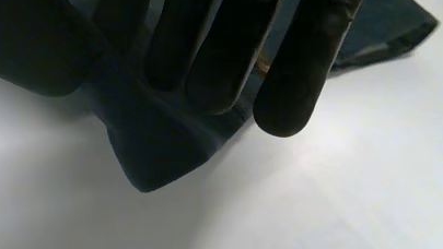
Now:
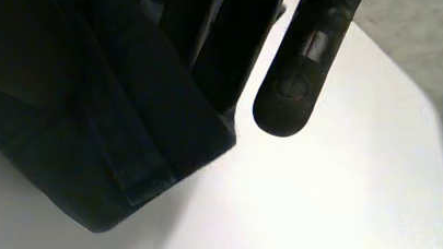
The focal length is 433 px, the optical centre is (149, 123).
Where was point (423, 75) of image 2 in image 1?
out of view
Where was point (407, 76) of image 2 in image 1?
out of view
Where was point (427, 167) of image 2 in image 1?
out of view
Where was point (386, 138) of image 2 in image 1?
out of view
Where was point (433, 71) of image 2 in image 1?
out of view
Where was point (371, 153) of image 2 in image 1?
out of view
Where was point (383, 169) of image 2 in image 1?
out of view
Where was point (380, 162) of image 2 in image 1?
out of view
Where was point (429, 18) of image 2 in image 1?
out of view
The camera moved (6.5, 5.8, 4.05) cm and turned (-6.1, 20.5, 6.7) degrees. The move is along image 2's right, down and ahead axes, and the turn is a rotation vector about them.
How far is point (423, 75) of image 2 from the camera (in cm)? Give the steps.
Same point in image 1: out of view, so can't triangulate
Depth: about 64.8 cm
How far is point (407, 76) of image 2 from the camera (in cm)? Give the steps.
Same point in image 1: out of view, so can't triangulate
Depth: about 64.5 cm
